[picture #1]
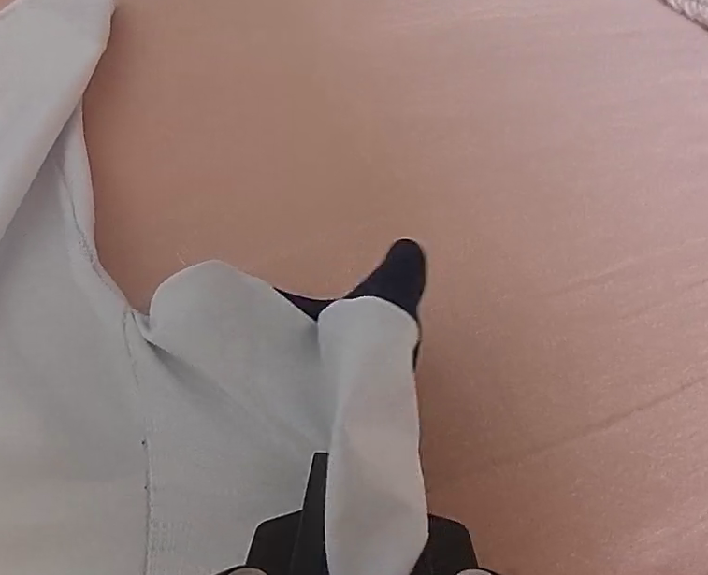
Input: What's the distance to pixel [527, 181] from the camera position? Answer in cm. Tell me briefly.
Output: About 19.4 cm from the camera.
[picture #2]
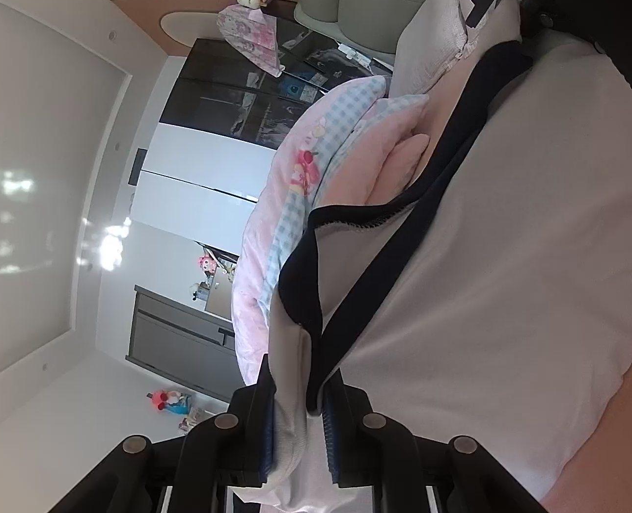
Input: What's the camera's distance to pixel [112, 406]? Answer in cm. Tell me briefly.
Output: Close to 201.5 cm.
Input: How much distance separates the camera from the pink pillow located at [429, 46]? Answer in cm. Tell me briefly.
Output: 66.4 cm, roughly.
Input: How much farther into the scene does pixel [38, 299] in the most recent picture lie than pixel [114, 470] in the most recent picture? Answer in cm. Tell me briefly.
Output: Pixel [38, 299] in the most recent picture is 161.4 cm farther back.
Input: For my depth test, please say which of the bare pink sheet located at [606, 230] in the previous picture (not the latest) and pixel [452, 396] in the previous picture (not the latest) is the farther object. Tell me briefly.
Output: It's the bare pink sheet located at [606, 230] in the previous picture (not the latest).
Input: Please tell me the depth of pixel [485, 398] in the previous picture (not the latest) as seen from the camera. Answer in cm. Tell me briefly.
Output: About 14.6 cm from the camera.
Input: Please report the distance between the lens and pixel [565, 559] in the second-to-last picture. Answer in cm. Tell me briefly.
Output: Approximately 11.7 cm.
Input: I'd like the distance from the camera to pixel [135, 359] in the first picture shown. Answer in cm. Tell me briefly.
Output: 14.7 cm from the camera.
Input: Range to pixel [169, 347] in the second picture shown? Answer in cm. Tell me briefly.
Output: It's 262.3 cm away.
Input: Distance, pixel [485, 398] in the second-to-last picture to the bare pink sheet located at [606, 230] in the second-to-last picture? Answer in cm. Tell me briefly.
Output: Looks like 7.5 cm.
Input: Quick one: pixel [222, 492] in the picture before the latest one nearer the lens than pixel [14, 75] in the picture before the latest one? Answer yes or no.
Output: Yes
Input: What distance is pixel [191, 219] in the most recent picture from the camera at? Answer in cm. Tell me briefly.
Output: 200.0 cm from the camera.
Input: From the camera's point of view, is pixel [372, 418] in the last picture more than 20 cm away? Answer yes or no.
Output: No
